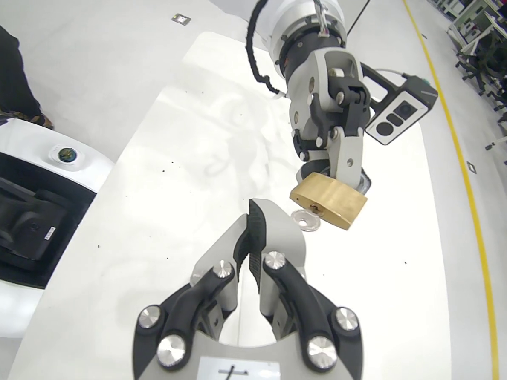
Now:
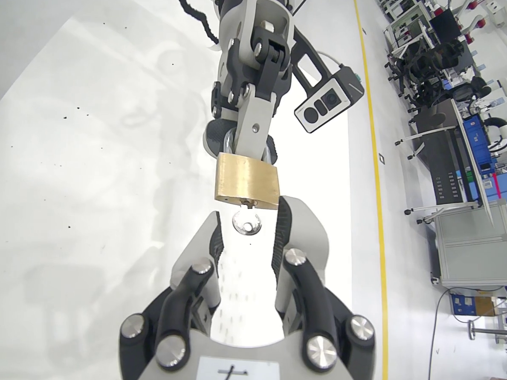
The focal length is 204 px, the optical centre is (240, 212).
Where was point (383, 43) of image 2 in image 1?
[449, 43]
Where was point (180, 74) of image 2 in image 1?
[248, 123]
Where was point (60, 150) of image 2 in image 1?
[162, 197]
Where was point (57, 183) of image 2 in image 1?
[160, 224]
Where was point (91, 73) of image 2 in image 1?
[180, 134]
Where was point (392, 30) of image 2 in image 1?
[456, 28]
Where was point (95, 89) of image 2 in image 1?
[184, 147]
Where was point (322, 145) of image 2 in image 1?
[396, 167]
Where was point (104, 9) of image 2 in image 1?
[185, 81]
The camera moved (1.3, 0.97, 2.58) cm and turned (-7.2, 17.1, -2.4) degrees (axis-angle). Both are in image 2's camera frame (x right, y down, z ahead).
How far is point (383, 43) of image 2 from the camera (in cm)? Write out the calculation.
Match in image 1: (449, 43)
Lens distortion: too large to triangulate
Depth ≈ 383.1 cm
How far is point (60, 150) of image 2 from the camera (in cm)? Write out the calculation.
Match in image 1: (162, 197)
Lens distortion: too large to triangulate
Depth ≈ 22.3 cm
